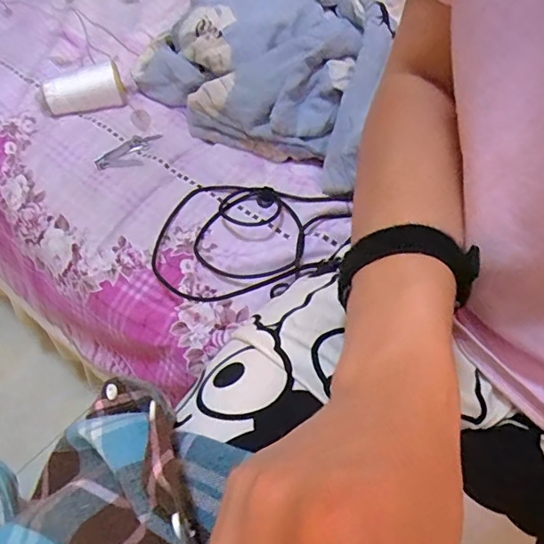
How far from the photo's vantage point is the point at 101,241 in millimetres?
608

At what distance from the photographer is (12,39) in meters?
0.764

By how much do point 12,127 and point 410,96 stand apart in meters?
0.583

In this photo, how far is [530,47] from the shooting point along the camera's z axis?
23.5 cm

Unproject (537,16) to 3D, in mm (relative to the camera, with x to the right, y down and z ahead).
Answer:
(116, -112, 229)

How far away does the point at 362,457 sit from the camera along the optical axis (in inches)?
6.99

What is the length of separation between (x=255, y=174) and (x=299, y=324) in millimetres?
362

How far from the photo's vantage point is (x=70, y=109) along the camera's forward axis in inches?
27.67

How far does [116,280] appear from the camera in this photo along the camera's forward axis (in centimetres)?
59.0

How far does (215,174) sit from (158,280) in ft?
0.563

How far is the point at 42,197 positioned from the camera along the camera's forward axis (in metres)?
0.641

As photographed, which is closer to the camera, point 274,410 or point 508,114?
point 508,114

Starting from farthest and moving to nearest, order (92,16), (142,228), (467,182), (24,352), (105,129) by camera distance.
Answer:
1. (24,352)
2. (92,16)
3. (105,129)
4. (142,228)
5. (467,182)

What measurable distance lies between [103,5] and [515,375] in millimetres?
867

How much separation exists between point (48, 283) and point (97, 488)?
0.432 metres

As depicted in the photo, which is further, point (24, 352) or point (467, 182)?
point (24, 352)

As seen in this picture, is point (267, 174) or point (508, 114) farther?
point (267, 174)

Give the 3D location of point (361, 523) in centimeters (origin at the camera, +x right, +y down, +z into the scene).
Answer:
(2.9, 8.0, 15.5)

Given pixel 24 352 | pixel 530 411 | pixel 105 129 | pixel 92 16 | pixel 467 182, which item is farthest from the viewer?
pixel 24 352

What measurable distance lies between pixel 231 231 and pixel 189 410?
1.056ft

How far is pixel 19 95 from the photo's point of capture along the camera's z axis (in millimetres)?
708

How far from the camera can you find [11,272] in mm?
788

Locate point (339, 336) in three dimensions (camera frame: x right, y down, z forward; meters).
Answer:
(0.044, 0.043, 0.328)
